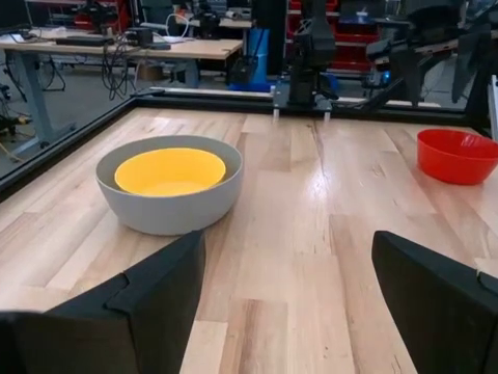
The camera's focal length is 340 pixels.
Which should be considered farther from the gripper's fingertips, the red bowl @ (x=460, y=169) or the grey bowl @ (x=178, y=214)? -> The red bowl
If the grey bowl @ (x=178, y=214) had to go to where the yellow bowl @ (x=169, y=171) is, what would the move be in the camera's left/right, up/down and forward/back directions? In m, please. -> 0.035 m left, 0.046 m up and 0.096 m forward
